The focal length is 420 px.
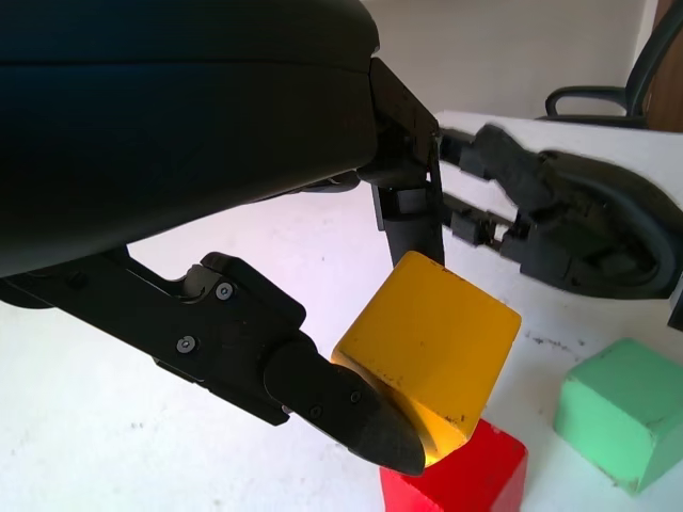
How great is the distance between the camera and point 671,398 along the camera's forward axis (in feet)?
0.60

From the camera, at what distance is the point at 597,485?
0.673ft

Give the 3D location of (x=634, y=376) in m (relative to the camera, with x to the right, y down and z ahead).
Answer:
(0.138, 0.058, 0.195)

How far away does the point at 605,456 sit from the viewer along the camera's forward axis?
0.664ft

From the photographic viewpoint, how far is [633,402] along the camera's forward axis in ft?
0.60

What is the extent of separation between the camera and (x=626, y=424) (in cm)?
18.3

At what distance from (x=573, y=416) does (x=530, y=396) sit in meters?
0.04

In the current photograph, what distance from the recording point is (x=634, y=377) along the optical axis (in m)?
0.19

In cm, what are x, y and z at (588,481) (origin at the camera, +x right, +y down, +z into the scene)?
(12.4, 11.5, 20.7)

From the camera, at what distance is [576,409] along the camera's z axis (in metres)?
0.21

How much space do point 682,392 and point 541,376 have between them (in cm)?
8.1

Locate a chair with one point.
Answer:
[607,96]

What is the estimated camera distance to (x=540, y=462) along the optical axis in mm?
216
